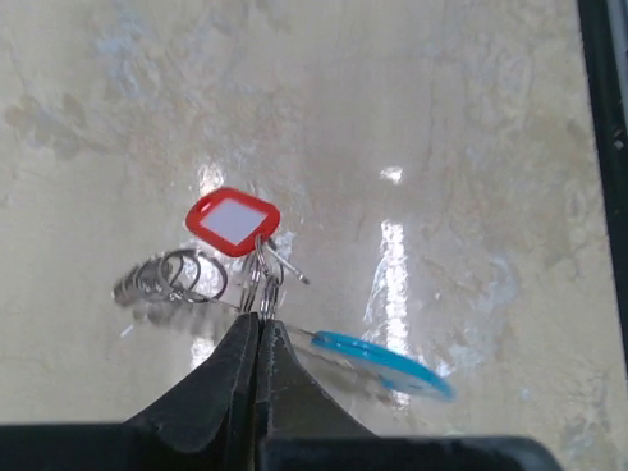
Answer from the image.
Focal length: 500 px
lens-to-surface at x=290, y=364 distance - 10 cm
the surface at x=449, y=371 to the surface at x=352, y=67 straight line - 22 cm
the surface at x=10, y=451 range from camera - 3 cm
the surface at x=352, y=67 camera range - 36 cm
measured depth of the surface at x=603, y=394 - 33 cm
